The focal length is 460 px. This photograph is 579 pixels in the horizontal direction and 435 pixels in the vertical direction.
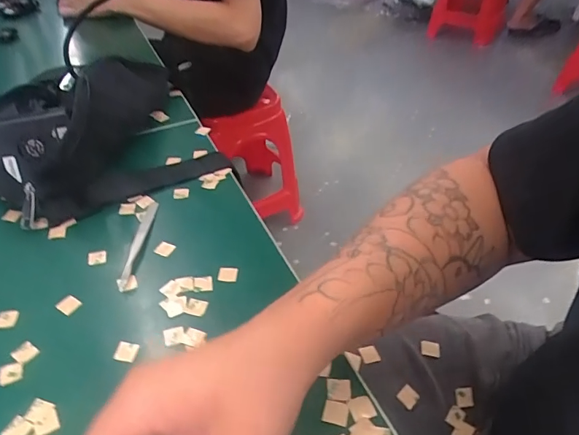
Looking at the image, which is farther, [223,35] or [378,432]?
[223,35]

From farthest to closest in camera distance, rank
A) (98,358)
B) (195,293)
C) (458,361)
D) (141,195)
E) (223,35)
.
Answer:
(223,35), (141,195), (458,361), (195,293), (98,358)

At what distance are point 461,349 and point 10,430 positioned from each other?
36.8 cm

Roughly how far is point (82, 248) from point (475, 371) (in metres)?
0.377

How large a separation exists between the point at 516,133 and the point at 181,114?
42.8 centimetres

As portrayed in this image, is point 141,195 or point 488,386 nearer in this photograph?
point 488,386

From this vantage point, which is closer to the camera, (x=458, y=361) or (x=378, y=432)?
(x=378, y=432)

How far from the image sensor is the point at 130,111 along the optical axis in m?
0.572

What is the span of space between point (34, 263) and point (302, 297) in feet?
0.919

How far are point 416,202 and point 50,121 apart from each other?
0.353m

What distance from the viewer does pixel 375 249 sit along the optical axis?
296mm

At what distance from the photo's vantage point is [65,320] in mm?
356

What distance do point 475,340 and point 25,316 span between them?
39.4 centimetres

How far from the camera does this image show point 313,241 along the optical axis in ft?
5.038

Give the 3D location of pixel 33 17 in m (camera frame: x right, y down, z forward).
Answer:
(-0.579, -0.450, 1.026)

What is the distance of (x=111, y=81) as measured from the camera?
551 mm

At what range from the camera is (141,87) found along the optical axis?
598mm

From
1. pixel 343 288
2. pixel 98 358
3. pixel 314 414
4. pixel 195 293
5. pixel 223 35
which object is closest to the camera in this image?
pixel 343 288

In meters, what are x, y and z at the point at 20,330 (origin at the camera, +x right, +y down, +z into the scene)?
(-0.215, 0.090, 0.347)

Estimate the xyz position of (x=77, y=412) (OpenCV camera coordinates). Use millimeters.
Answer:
(-143, 132, 293)

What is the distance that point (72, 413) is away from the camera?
29.2cm

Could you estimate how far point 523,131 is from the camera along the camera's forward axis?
0.339m

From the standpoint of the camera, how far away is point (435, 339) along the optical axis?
426 mm
